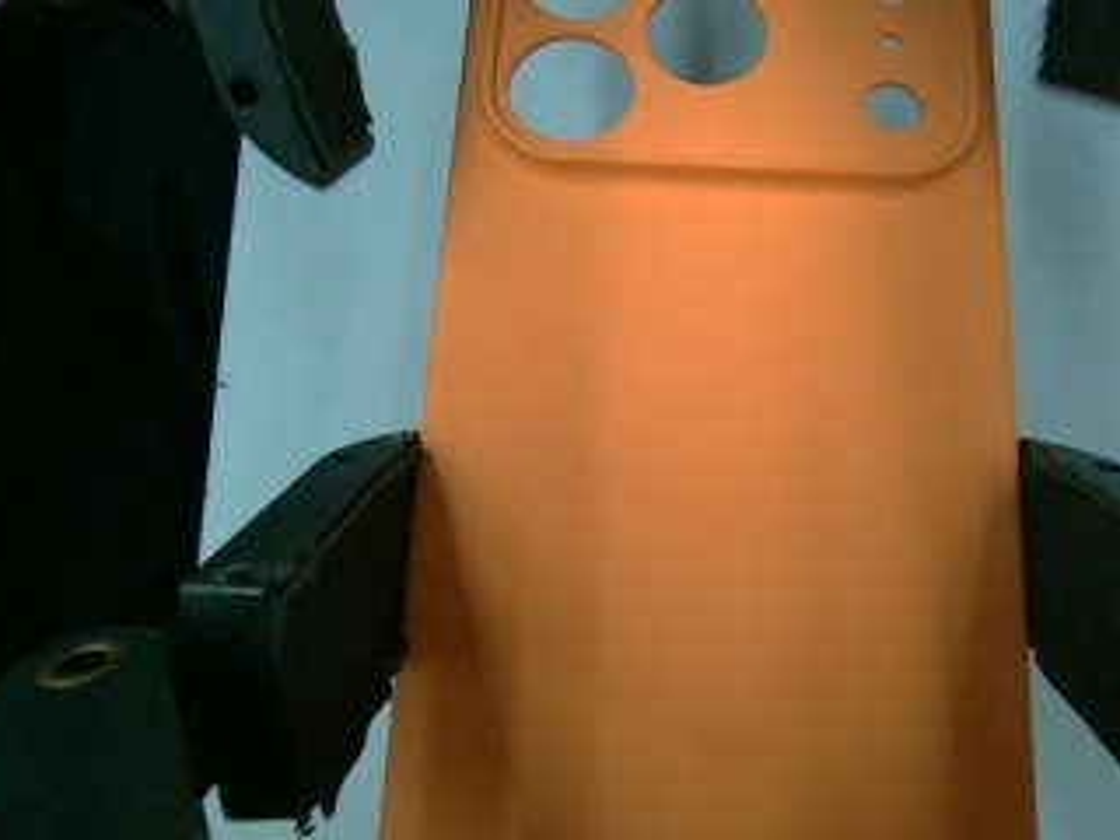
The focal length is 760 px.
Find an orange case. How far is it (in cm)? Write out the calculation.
Position in the image: (715, 659)
Opposite edges: (425, 420), (1013, 420)
Apparent span = 1013 − 425 = 588 px
True span ≈ 6.5 cm
Distance = focal length × true span / apparent span = 760 × 6.5 / 588 = 8.4 cm
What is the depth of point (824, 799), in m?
0.076
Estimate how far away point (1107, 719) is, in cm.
6.7
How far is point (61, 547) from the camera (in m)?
0.244
